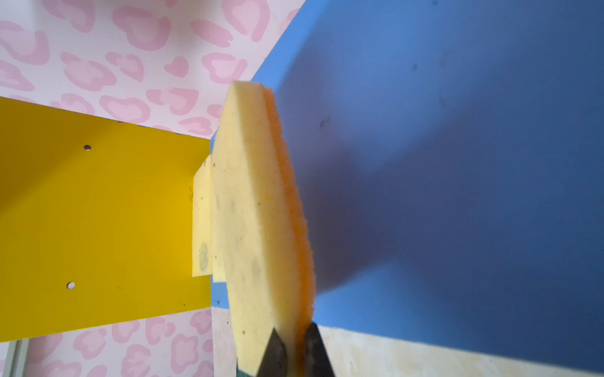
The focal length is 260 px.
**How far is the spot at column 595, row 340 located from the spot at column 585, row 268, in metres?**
0.016 metres.

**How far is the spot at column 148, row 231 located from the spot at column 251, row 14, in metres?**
0.282 metres.

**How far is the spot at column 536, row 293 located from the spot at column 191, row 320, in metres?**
0.836 metres.

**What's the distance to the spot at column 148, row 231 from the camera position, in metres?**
0.271 metres.

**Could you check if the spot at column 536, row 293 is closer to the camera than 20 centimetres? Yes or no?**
Yes.

